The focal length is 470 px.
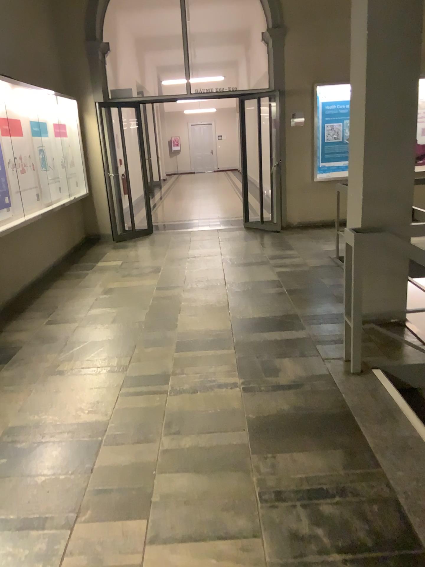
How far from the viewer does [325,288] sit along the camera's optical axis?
4625 mm

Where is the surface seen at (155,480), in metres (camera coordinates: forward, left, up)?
(2.13, 0.26, -0.92)

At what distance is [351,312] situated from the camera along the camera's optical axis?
2.97 metres

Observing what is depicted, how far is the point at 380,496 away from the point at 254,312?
223 cm

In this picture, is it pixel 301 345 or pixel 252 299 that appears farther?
pixel 252 299

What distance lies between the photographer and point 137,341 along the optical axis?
3648 millimetres

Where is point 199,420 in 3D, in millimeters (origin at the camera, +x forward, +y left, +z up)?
(2572, 67, -784)

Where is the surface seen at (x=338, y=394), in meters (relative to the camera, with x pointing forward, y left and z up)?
(2.75, -0.74, -0.68)

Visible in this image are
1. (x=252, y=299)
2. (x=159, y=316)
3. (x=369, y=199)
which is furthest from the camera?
(x=252, y=299)

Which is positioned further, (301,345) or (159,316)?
(159,316)

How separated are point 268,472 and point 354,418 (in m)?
0.63

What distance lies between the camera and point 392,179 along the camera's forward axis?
3438mm

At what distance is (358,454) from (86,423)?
1440mm

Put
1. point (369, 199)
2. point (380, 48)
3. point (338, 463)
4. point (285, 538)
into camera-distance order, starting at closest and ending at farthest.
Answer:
point (285, 538), point (338, 463), point (380, 48), point (369, 199)

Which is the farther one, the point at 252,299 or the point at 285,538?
the point at 252,299

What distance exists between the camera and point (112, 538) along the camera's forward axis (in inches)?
72.0

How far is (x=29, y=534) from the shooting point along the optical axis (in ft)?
6.13

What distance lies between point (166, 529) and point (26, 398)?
144 cm

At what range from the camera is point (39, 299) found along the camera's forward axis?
4.76 m

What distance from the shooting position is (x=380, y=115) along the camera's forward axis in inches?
131

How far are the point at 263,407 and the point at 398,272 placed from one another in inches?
67.2

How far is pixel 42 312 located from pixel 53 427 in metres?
2.00

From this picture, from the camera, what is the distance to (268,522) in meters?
1.87
